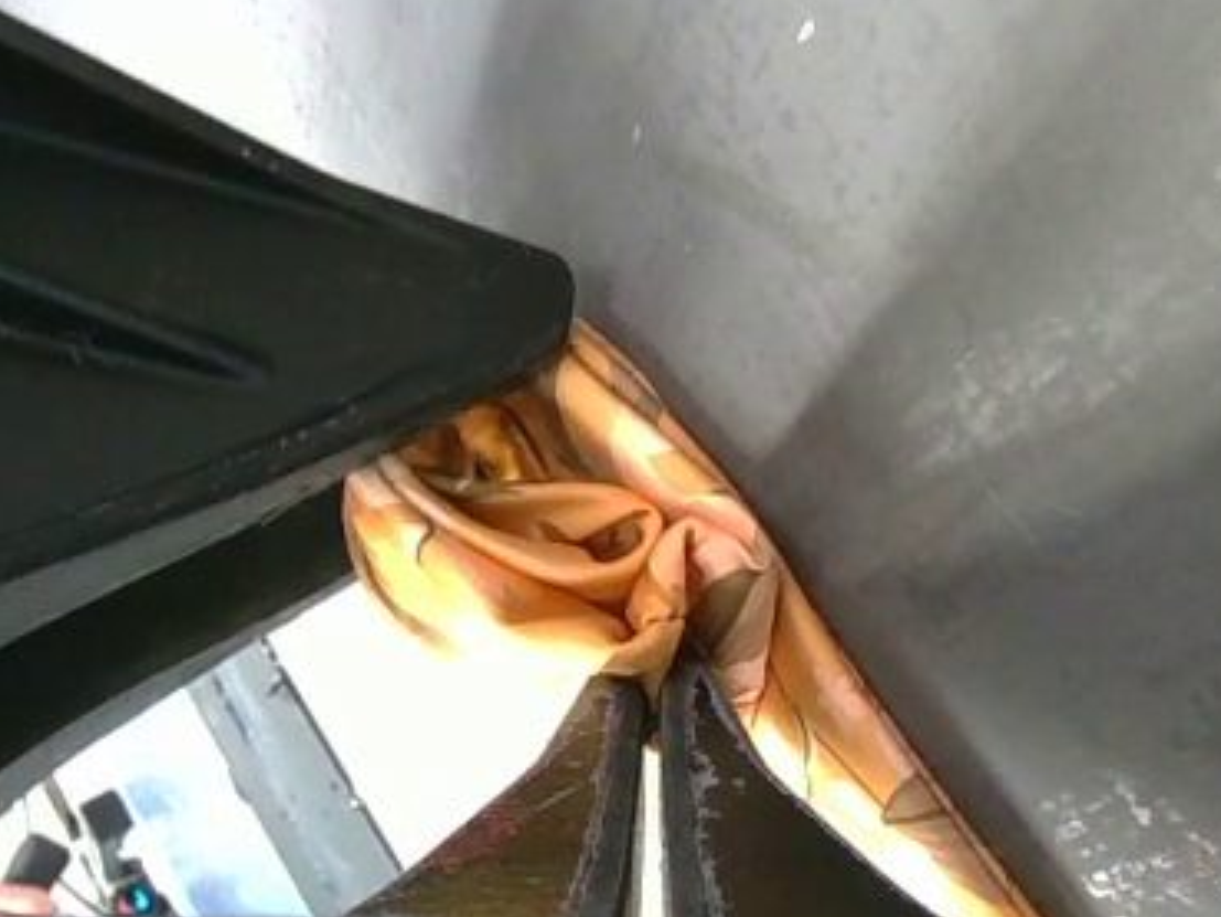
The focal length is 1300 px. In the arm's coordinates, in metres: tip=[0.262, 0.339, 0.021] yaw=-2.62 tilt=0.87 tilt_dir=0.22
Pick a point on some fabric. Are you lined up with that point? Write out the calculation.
Fabric: at (557, 528)
Spot straight below the gripper: (727, 644)
Offset right in the image ≈ -0.011 m
Offset up in the image ≈ 0.019 m
Image right, in the arm's axes = (cos(yaw), sin(yaw)) = (cos(-2.62), sin(-2.62)) = (-0.867, -0.498)
Image up, in the arm's axes = (-sin(yaw), cos(yaw)) = (0.498, -0.867)
Move = offset right × image right + offset up × image up = -0.011 × (-0.867, -0.498) + 0.019 × (0.498, -0.867) = (0.019, -0.011) m
New position = tip + move = (0.262, 0.339) + (0.019, -0.011) = (0.281, 0.328) m
Length of the move = √(0.019² + (-0.011)²) = 0.022 m
Lined up (within 0.02 m)? 0.022 ≥ 0.02, so no
